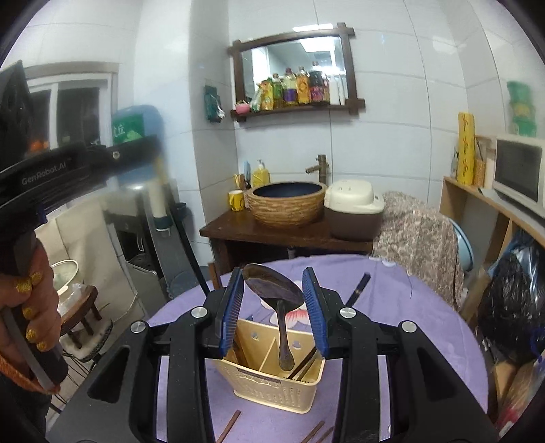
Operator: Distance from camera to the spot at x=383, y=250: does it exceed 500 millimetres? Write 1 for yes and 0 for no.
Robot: 1
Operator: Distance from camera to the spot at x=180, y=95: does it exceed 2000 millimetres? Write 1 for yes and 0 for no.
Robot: 0
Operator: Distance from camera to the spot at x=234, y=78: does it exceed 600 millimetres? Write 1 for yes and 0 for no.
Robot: 1
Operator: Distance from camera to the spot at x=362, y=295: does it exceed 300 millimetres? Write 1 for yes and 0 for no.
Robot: 1
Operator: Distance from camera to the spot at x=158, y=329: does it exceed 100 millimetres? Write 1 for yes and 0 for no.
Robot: 0
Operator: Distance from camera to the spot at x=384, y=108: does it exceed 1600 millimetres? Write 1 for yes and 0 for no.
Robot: 0
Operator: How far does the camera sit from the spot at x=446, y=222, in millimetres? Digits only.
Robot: 608
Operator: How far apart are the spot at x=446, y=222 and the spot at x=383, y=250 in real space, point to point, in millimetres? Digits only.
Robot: 295
